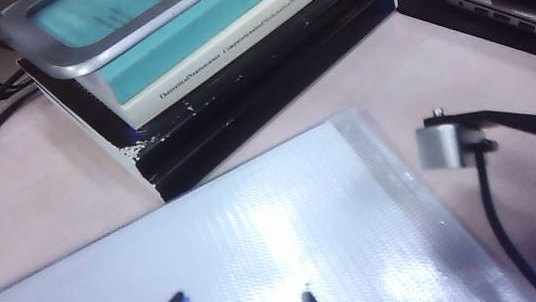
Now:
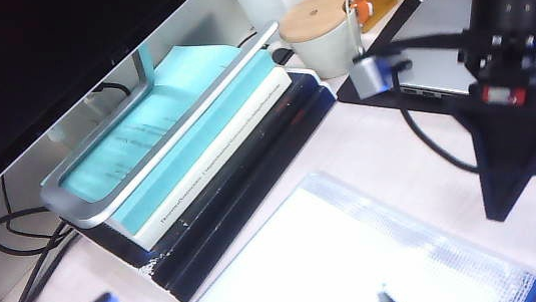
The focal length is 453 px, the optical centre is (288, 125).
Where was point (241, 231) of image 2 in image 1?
[254, 135]
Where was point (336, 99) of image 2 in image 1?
[395, 8]
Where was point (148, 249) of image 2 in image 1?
[136, 127]
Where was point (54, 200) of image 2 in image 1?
[19, 34]
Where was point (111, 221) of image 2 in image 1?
[95, 78]
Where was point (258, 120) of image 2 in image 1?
[303, 5]
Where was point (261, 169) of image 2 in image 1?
[295, 66]
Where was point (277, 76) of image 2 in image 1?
out of view
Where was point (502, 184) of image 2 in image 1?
out of view
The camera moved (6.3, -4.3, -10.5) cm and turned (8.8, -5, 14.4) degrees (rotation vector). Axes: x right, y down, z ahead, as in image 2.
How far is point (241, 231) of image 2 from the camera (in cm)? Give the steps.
Same point in image 1: (254, 135)
Lens distortion: small
Without the rotation = (254, 135) rotated by (-8.8, 5, -14.4) degrees = (305, 208)
Shift in x = 305 - 241 = 64 px
Pixels from centre = 305 - 288 = 17 px
Depth = (focal length × move right - pixels from centre × move ahead) / shift = (453 × 6.3 - 17 × (-10.5)) / 64 = (2853.9 - (-178.5)) / 64 = 3032.4 / 64 = 47.4 cm
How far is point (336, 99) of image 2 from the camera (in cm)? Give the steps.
Same point in image 1: (395, 8)
Lens distortion: small
Without the rotation = (395, 8) rotated by (-8.8, 5, -14.4) degrees = (409, 50)
Shift in x = 409 - 336 = 73 px
Pixels from centre = 409 - 288 = 121 px
Depth = (focal length × move right - pixels from centre × move ahead) / shift = (453 × 6.3 - 121 × (-10.5)) / 73 = (2853.9 - (-1270.5)) / 73 = 4124.4 / 73 = 56.5 cm
